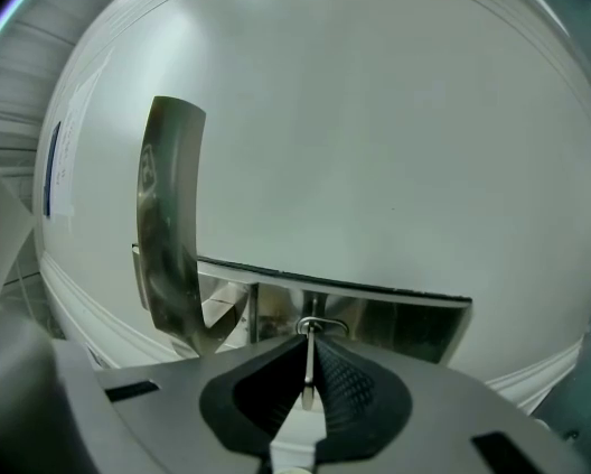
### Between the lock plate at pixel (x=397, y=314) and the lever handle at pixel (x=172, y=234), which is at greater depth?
The lock plate.

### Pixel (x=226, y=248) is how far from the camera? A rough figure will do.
129 millimetres.

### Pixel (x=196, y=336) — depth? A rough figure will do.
93 millimetres.

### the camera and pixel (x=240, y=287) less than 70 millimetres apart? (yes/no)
No.

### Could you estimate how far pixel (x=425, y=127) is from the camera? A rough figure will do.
95 millimetres.

